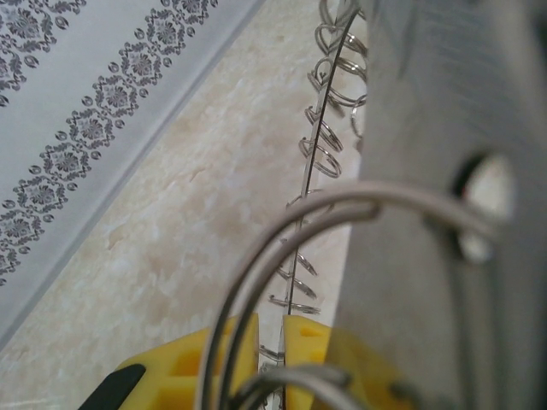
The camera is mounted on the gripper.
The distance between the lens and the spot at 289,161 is 39.0 cm.
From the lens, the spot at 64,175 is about 49.2 cm away.
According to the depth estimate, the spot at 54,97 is 43.8 cm from the camera.
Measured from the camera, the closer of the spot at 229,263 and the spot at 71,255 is the spot at 229,263.
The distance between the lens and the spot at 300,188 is 37.0 cm.
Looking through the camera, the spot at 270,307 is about 33.1 cm away.
